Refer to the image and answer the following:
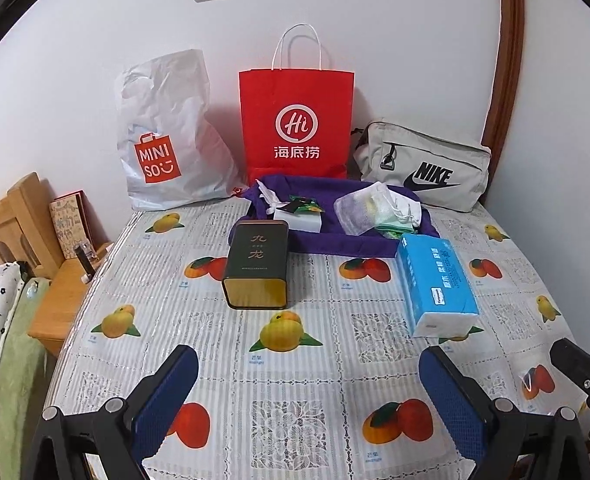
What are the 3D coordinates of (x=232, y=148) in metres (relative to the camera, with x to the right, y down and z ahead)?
(-0.158, -0.234, 0.636)

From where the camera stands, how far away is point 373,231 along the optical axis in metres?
0.47

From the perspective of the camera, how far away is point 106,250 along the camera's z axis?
73.0 cm

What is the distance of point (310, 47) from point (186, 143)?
373mm

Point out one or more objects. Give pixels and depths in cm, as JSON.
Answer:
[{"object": "bench", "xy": [313, 427], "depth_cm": 22.6}, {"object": "white MINISO bag", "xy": [165, 143], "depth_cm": 43.2}, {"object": "red paper bag", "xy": [297, 121], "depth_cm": 51.5}, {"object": "green packet", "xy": [305, 206], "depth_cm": 45.9}, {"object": "purple cloth tray", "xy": [344, 243], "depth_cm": 42.2}, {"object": "dark green tin", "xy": [257, 270], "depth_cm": 32.1}]

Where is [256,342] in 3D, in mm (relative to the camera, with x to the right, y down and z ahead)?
(-48, 125, 309)

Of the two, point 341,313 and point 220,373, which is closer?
point 220,373

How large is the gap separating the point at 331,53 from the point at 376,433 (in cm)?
72.8

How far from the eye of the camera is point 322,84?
18.41 inches

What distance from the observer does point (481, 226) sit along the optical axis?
0.54 meters

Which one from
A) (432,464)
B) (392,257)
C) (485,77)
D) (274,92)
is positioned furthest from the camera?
(485,77)

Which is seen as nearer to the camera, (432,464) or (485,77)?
(432,464)

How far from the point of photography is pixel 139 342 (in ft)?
0.98

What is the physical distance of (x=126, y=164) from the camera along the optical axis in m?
0.47

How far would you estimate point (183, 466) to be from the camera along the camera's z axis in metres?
0.18

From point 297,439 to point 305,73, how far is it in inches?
22.84

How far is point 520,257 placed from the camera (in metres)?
0.45

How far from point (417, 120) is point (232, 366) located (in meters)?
0.73
